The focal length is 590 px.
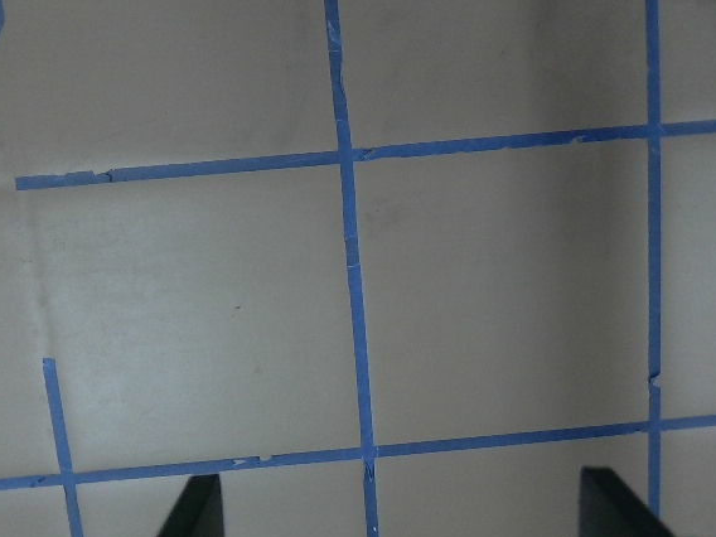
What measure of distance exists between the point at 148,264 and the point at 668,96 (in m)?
0.422

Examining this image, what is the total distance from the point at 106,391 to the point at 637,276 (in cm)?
43.5

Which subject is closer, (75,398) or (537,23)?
(537,23)

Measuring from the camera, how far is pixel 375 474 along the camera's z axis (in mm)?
488

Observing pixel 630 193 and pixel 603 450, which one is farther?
pixel 603 450

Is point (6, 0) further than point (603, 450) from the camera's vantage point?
No

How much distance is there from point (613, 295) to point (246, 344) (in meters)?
0.297

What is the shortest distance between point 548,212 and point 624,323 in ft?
0.366

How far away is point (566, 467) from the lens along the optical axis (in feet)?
1.616

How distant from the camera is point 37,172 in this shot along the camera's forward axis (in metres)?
0.442

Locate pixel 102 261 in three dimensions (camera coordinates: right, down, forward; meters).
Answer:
(-0.198, -0.005, 0.454)

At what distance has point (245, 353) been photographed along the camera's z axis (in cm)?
46.8

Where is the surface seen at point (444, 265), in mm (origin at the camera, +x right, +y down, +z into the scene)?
(68, -2, 464)

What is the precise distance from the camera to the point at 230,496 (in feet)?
1.593

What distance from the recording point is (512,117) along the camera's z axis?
449 millimetres

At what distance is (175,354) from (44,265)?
0.122 meters

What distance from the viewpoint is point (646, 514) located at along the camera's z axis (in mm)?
119

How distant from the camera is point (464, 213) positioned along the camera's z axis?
0.458 meters

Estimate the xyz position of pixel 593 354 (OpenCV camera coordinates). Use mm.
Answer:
(192, 70, 479)

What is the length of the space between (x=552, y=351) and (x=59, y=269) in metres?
0.396

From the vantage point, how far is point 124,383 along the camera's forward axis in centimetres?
46.8
